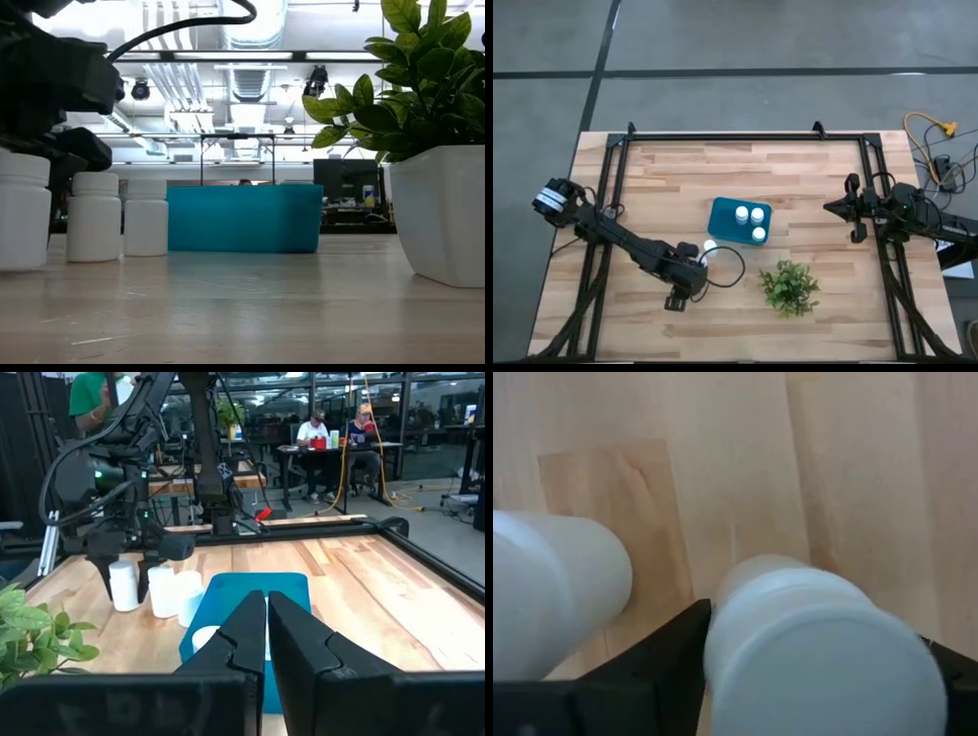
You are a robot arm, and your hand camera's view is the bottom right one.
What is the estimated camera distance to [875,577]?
0.403 ft

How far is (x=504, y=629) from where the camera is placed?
51 mm

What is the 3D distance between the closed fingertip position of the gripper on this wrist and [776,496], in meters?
0.04

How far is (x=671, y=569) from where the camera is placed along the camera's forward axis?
11.9cm

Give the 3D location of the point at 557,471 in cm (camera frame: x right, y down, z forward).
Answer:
(-6.1, -2.8, 11.5)

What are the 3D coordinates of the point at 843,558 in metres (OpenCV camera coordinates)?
(0.040, 0.002, 0.122)

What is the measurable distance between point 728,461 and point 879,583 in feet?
0.24

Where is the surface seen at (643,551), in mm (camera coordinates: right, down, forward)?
(-33, -1, 118)

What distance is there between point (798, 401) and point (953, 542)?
80 mm

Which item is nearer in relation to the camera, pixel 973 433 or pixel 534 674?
pixel 534 674

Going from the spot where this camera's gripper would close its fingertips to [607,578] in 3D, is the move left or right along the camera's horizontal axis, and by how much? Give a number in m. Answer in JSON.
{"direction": "left", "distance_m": 0.051}

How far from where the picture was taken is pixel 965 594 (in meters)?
0.12

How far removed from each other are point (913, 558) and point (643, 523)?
10.2 cm

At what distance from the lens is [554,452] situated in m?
0.11

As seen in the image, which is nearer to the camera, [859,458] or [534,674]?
[534,674]

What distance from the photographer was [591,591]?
0.273 ft

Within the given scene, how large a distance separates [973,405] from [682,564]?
4.97 inches

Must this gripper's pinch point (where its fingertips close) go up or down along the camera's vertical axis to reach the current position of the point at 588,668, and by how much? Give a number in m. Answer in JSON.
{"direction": "down", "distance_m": 0.021}

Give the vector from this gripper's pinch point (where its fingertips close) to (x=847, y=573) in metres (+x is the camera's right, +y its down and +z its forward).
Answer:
(0.029, -0.013, 0.013)

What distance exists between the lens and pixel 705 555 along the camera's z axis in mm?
119

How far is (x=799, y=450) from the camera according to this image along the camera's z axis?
119mm

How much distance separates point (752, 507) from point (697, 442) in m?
0.03

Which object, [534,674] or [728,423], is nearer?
[534,674]

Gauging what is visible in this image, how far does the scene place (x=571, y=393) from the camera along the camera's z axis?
0.11m

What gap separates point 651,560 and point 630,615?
0.02m
